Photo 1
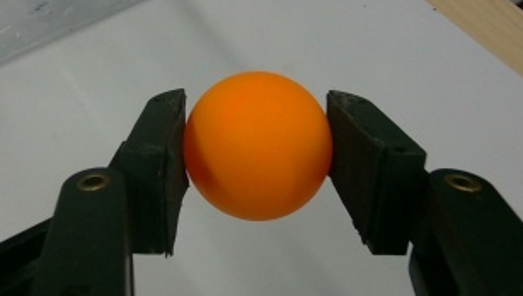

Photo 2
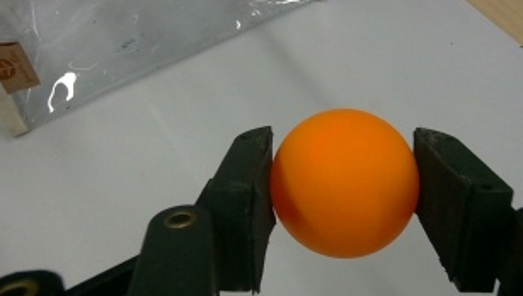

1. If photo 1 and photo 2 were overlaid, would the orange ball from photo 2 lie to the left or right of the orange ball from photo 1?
right
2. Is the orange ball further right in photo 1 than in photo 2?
no
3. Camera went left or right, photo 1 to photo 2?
left
